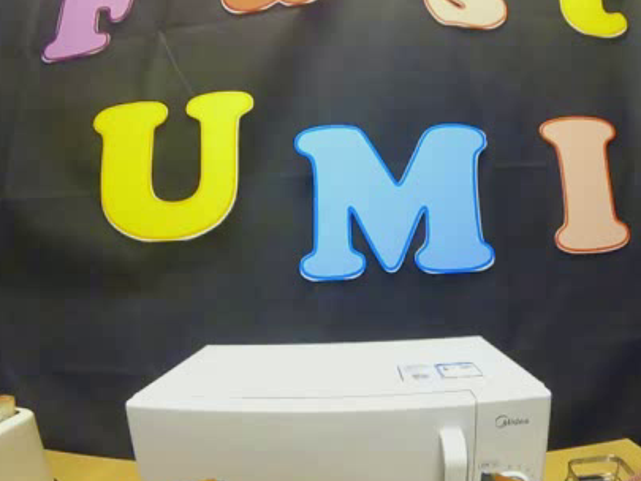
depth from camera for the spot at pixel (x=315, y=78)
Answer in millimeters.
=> 927 mm.
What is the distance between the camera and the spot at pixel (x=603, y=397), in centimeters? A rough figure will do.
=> 80 cm.
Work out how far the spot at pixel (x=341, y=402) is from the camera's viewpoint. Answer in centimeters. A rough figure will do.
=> 43 cm.
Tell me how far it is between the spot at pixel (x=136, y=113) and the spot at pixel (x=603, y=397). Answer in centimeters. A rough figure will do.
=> 107 cm.
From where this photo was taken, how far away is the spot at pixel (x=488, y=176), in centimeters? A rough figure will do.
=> 89 cm.
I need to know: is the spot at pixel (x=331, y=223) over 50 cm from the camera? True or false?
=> True.
